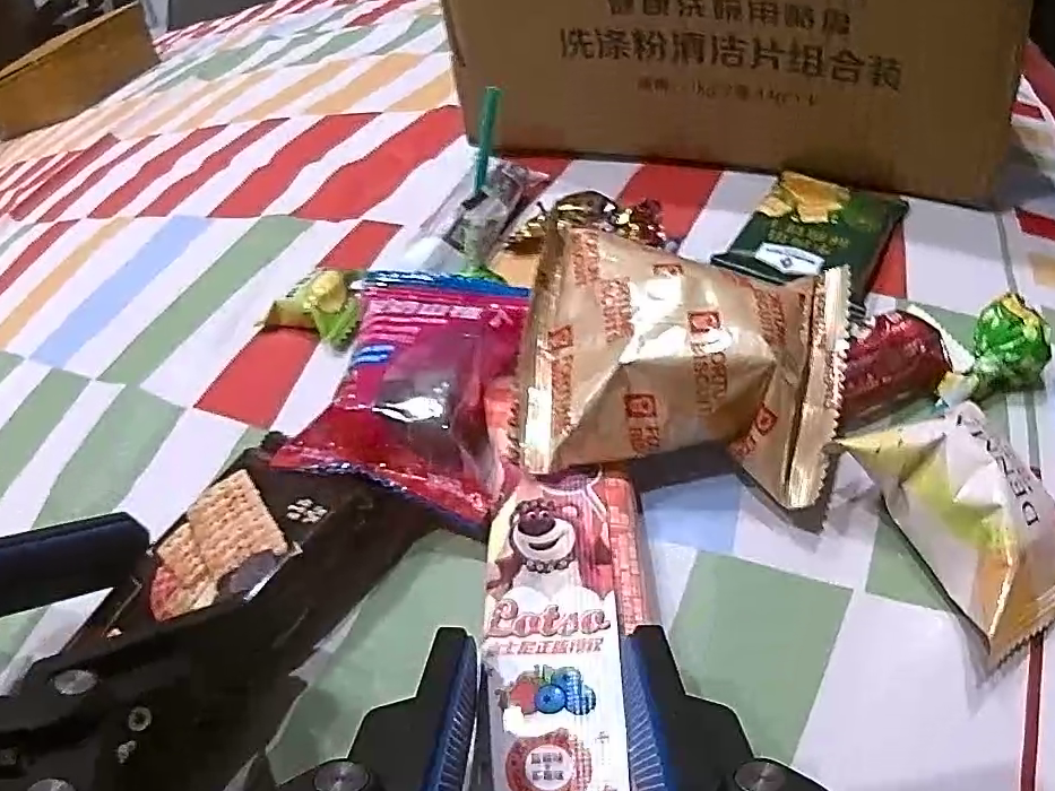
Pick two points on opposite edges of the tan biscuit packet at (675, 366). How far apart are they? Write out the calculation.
Physical size ≈ 7.3 cm
Opposite edges: (522, 345), (840, 389)
Apparent size = √((840 − 522)² + (389 − 345)²) = 321 px
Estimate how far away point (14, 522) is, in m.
0.191
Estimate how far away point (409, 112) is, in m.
0.353
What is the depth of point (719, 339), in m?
0.142
